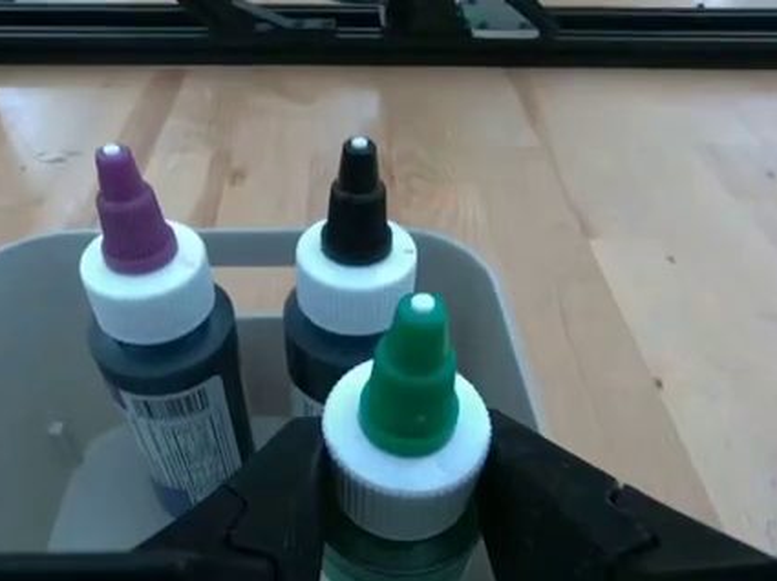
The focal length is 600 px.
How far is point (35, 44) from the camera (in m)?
0.424
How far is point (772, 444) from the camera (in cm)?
21.3
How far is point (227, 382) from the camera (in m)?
0.148
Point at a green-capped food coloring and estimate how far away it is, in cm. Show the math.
Pixel: (406, 439)
Opposite edges: (334, 473), (473, 478)
Apparent size = sqrt((473 - 334)^2 + (478 - 473)^2) = 139 px
Real size: about 2.1 cm
Distance = focal length * real size / apparent size = 600 * 2.1 / 139 = 9.1 cm
